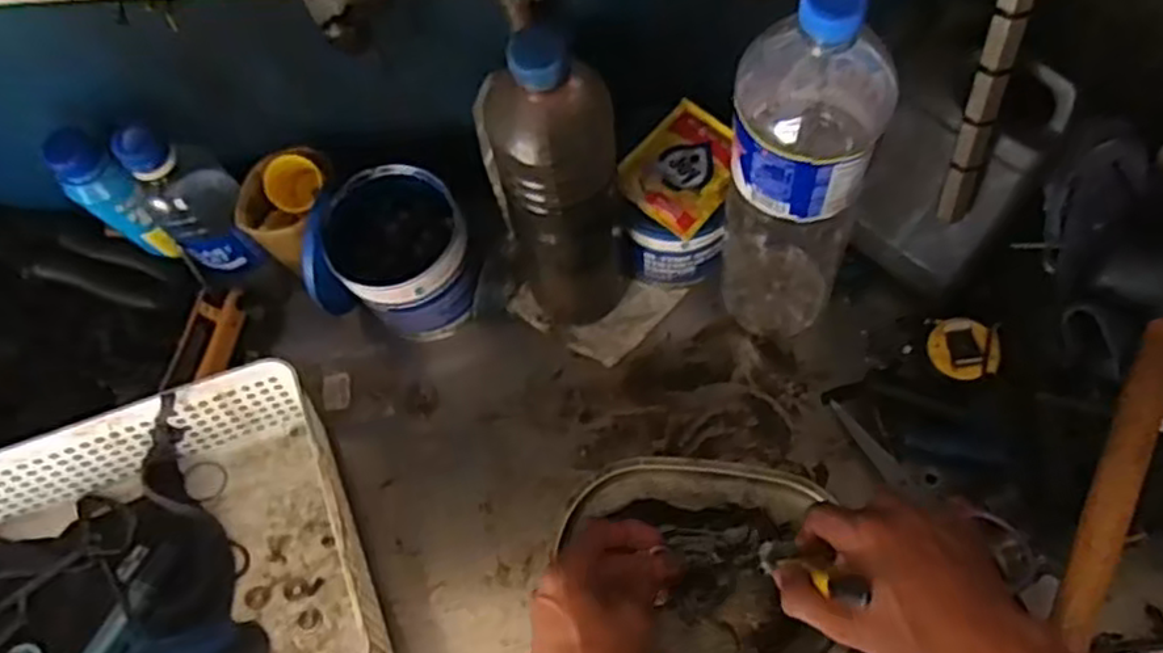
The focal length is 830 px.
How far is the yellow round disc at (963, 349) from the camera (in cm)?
64.3
